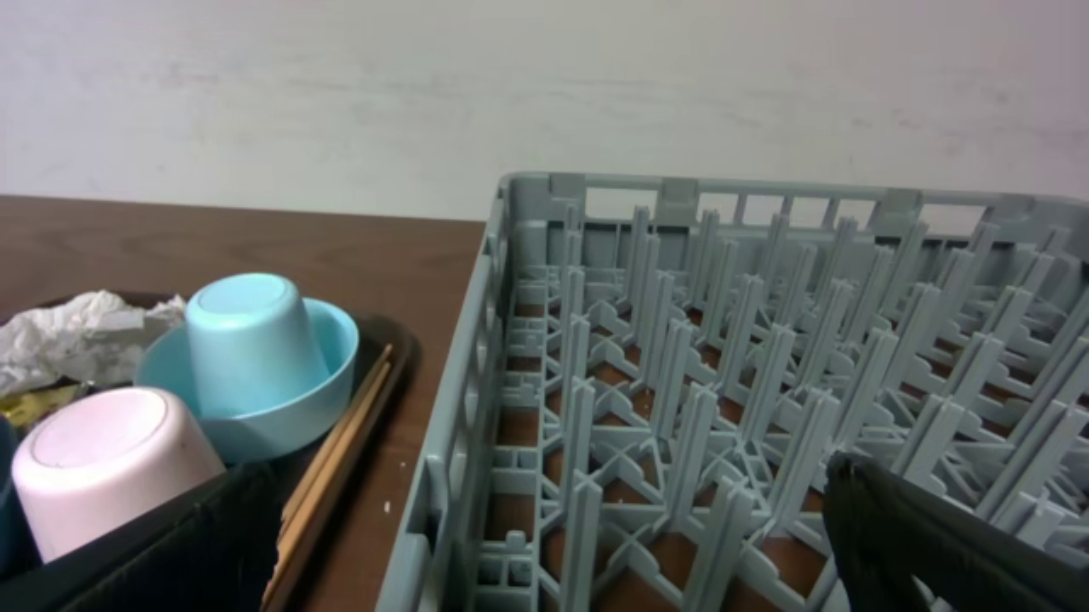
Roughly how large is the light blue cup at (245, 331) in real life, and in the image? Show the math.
True span: about 7.4 cm
Edges: (228, 277), (270, 405)
Span in pixels = sqrt((270 - 228)^2 + (405 - 277)^2) = 135 px
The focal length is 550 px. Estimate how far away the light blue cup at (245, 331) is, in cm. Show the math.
Depth = focal length * true span / span in pixels = 550 * 7.4 / 135 = 30.1 cm
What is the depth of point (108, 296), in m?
0.382
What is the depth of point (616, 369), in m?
0.382
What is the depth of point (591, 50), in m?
0.499
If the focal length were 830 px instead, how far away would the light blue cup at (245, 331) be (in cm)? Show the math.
Depth = focal length * true span / span in pixels = 830 * 7.4 / 135 = 45.5 cm
